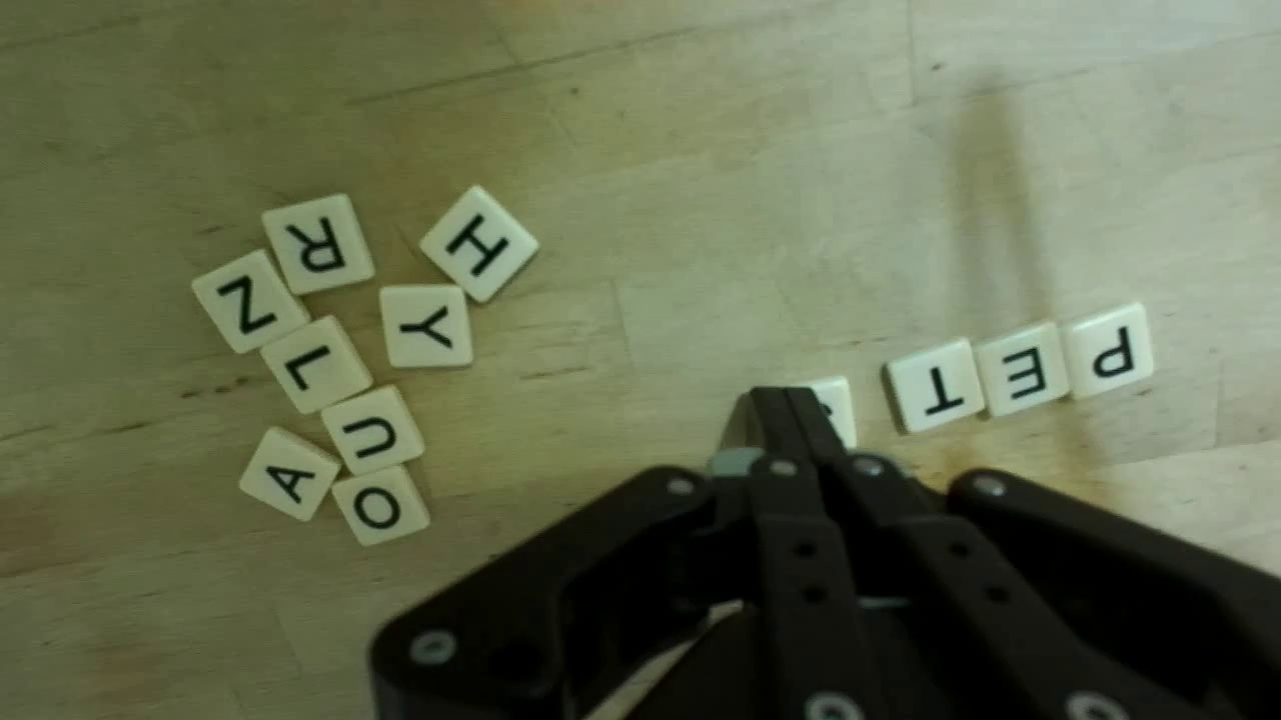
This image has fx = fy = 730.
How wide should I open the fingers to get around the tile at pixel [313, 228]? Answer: 1.9 cm
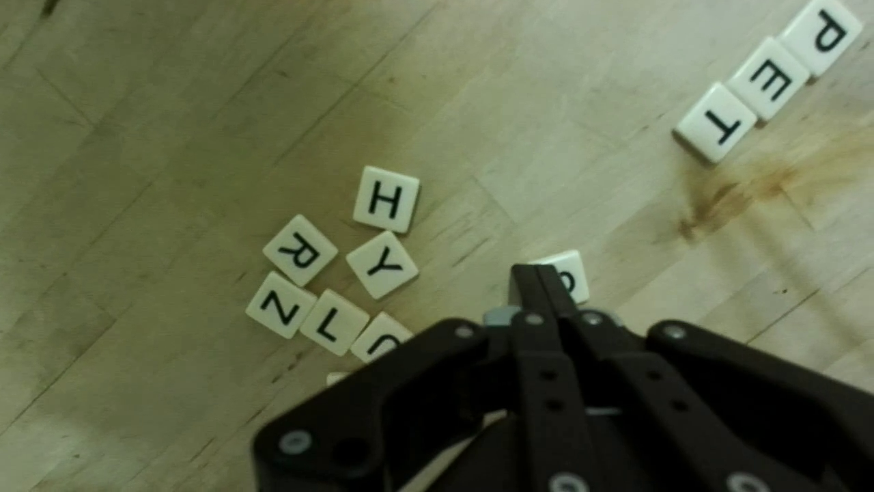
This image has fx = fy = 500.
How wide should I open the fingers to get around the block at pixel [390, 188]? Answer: 1.9 cm
